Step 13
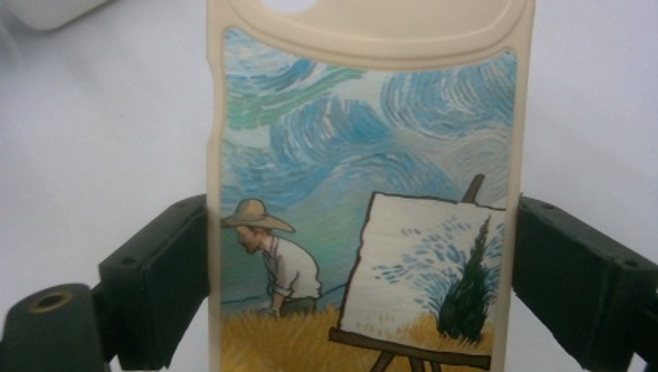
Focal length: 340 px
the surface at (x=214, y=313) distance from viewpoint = 0.080 m.
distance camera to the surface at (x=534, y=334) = 0.142 m.
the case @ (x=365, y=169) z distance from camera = 0.071 m.
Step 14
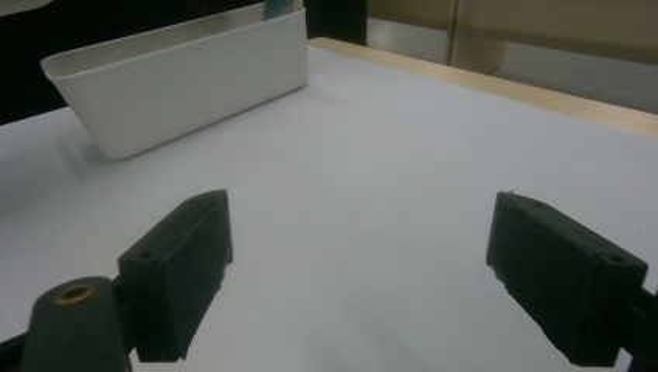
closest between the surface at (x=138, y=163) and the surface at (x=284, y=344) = The surface at (x=284, y=344).
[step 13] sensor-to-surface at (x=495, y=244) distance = 0.075 m.
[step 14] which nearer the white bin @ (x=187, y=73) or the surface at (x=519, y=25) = The white bin @ (x=187, y=73).
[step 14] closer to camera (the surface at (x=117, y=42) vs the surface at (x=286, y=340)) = The surface at (x=286, y=340).
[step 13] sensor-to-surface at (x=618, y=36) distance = 0.209 m.
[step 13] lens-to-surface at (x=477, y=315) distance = 0.074 m.
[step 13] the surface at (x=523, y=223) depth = 0.077 m.
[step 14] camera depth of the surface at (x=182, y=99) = 0.357 m.
